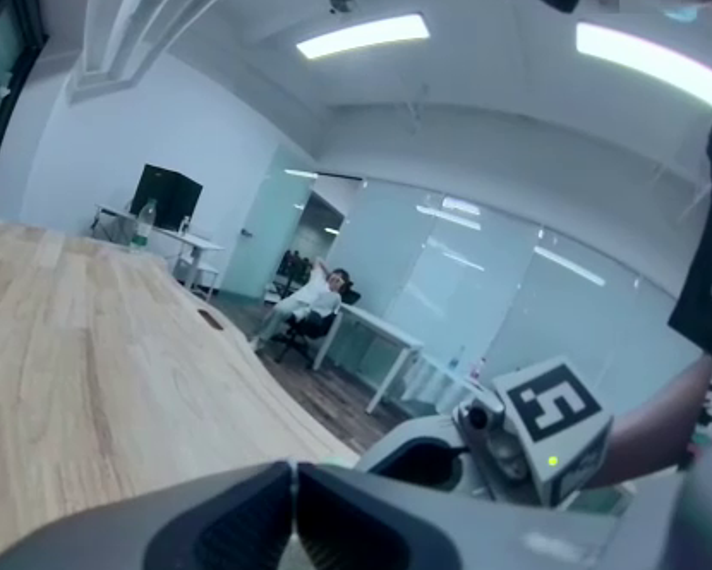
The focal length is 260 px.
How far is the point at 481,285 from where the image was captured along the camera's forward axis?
283.3cm

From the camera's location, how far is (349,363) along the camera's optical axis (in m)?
3.226

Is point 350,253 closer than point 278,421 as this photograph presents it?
No

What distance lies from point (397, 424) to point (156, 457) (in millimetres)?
2618

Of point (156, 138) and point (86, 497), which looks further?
point (156, 138)

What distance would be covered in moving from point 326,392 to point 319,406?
318mm

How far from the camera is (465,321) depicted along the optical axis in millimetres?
2797

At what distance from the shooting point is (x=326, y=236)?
4282 mm

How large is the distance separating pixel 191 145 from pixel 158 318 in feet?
10.183

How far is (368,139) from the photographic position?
12.911 ft

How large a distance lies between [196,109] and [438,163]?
9.760 ft

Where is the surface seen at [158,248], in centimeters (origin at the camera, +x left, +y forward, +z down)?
(228.7, 253.8, -54.5)

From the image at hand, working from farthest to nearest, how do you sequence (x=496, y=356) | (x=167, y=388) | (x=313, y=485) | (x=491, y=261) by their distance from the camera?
(x=491, y=261) → (x=496, y=356) → (x=167, y=388) → (x=313, y=485)

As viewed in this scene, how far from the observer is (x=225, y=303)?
3271 millimetres

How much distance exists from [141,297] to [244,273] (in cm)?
347.3

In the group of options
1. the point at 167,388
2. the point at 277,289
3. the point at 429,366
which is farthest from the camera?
the point at 277,289

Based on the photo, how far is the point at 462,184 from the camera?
318.2cm

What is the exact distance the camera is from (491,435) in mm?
166

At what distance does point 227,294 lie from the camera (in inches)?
139.59

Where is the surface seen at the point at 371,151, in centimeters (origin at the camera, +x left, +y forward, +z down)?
(-28.5, 386.4, -198.0)

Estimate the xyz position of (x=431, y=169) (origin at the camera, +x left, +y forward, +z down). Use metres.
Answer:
(-1.001, 3.398, -1.497)

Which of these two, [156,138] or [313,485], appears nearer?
[313,485]

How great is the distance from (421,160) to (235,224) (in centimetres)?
263.0
